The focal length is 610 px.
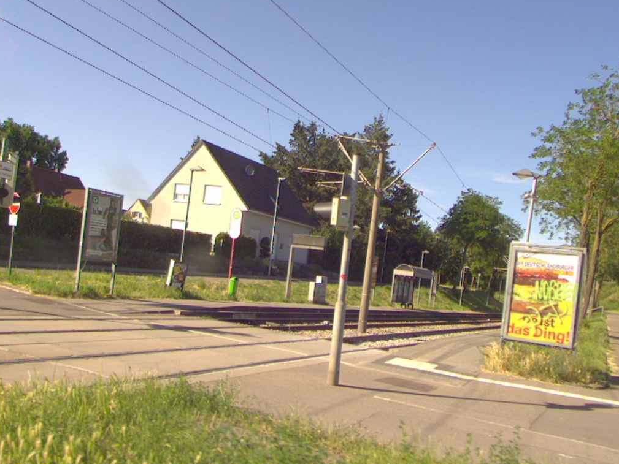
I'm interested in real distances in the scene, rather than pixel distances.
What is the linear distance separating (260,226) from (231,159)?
6680 mm

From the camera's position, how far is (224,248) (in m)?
42.2

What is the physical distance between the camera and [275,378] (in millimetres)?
8866

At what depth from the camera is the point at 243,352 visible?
11.4 meters

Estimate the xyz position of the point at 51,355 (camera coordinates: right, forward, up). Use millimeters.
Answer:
(-3653, 8265, -1679)

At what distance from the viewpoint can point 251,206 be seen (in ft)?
156

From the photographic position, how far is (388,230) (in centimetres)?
6648

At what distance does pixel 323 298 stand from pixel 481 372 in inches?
777

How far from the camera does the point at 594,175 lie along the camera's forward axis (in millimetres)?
21484

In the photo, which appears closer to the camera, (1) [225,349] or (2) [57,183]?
(1) [225,349]

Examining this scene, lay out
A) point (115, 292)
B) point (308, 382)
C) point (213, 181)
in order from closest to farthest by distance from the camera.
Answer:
1. point (308, 382)
2. point (115, 292)
3. point (213, 181)

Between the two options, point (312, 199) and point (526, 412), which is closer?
point (526, 412)

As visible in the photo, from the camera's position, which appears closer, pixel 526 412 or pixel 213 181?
pixel 526 412

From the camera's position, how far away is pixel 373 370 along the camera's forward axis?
37.5 ft

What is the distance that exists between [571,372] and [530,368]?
0.78 metres

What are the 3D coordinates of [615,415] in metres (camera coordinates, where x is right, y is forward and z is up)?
(4.81, 9.74, -2.80)

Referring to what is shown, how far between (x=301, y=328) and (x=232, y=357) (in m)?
8.94

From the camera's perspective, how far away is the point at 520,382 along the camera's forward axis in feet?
38.6

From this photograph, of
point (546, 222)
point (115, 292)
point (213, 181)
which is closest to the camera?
point (115, 292)

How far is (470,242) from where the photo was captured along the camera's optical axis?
7015cm

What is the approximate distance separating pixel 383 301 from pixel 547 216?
12467mm

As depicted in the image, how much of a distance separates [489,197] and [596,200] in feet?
165

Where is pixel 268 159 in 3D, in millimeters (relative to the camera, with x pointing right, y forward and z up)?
(-5124, 74440, 8536)
